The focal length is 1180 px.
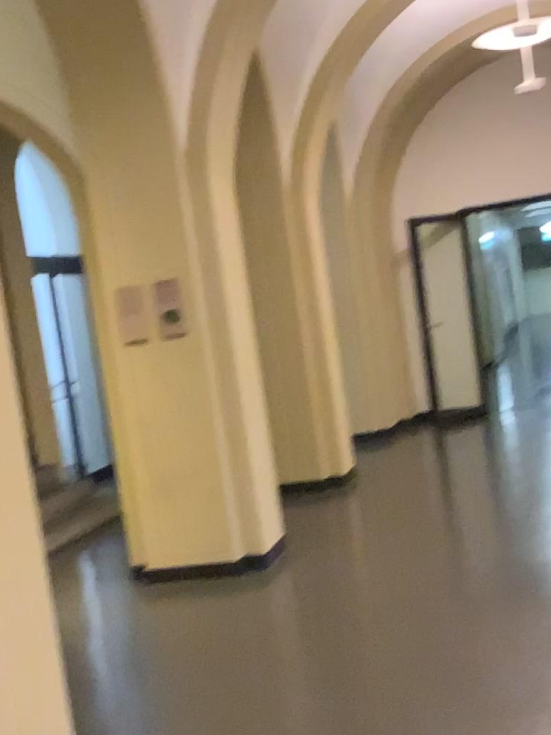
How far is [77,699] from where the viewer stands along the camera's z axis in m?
4.44

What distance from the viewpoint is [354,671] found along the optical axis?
4513mm

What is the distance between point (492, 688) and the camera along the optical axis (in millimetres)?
4140

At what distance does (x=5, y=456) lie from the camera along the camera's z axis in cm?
362

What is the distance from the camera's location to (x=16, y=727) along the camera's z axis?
3.63 m
